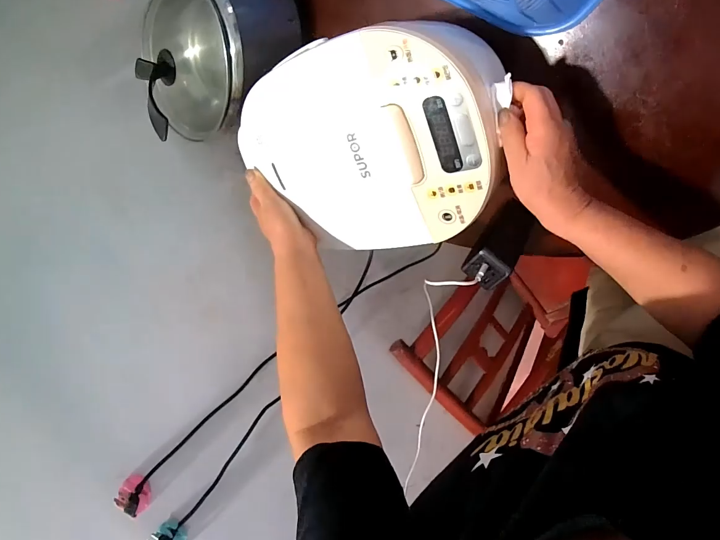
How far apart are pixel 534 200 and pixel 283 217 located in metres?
0.278

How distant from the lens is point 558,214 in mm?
282

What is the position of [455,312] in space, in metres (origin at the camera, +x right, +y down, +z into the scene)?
(0.197, 0.087, 0.764)

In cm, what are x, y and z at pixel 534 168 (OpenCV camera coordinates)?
(13.6, -8.5, 27.4)

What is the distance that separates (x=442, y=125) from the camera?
0.300m

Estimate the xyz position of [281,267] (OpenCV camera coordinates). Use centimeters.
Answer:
(-8.8, -0.4, 42.0)

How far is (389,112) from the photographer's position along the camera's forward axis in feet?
1.019

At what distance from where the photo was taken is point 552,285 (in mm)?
911

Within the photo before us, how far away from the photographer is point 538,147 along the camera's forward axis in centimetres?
26.9

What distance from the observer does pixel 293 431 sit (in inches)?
13.81

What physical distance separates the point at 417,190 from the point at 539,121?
129 mm

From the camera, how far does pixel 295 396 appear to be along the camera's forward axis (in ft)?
1.190

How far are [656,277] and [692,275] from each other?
0.034 metres

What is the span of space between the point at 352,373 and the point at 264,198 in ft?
0.747

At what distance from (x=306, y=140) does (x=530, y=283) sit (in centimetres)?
76.7

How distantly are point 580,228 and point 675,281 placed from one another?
0.313 feet

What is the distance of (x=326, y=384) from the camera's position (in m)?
0.365

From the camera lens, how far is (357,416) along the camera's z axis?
1.202 ft
